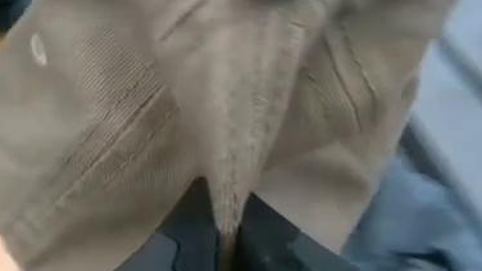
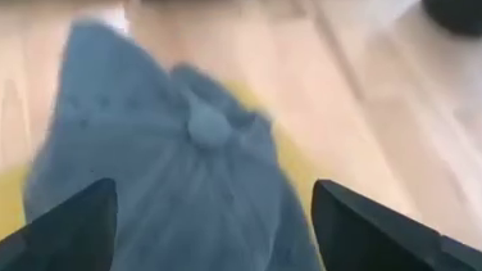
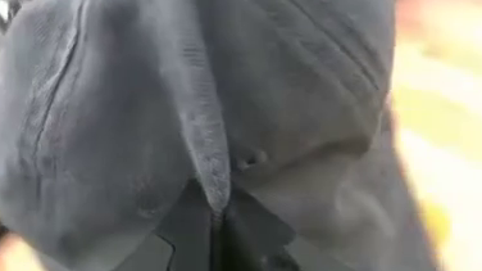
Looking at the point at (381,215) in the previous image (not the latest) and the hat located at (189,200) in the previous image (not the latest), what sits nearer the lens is the point at (381,215) in the previous image (not the latest).
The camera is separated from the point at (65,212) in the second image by 8 centimeters.
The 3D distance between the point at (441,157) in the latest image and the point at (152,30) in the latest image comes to 39 centimeters.
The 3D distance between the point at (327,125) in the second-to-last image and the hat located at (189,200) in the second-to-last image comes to 25 centimeters.
